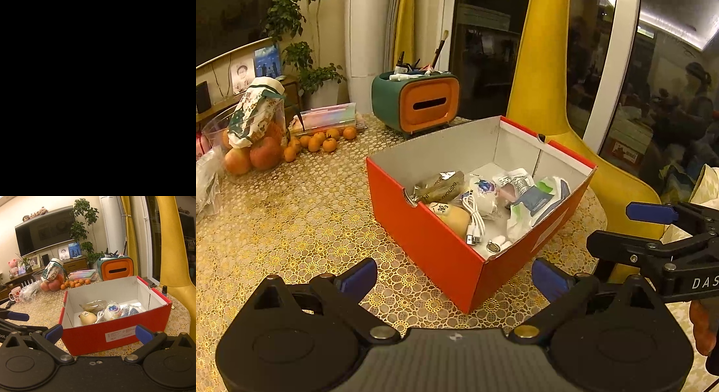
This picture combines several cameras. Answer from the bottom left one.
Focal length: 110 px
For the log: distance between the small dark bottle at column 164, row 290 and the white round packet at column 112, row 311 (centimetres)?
Around 24.1 cm, point to point.
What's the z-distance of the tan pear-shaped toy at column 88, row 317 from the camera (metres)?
Roughly 0.337 m.
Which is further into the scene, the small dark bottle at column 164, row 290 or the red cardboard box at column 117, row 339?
The more distant is the small dark bottle.
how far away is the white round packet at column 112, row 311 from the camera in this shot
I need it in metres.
Approximately 0.344 m.
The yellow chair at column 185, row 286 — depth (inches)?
16.8 in or so.
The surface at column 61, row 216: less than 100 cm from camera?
No
